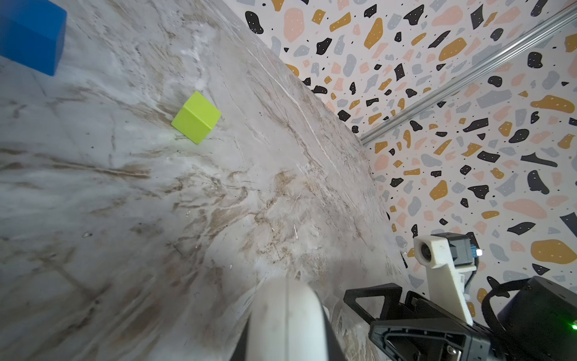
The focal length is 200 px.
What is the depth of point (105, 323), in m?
0.116
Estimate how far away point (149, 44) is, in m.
0.214
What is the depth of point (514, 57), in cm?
58.2
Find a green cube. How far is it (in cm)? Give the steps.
Pixel: (195, 121)
Edge pixels: (184, 135), (209, 102)
Size in the image = sqrt((209 - 184)^2 + (135 - 102)^2) = 41 px
Actual size: about 3.9 cm
Distance from the camera = focal length * actual size / size in the image = 200 * 3.9 / 41 = 19.0 cm
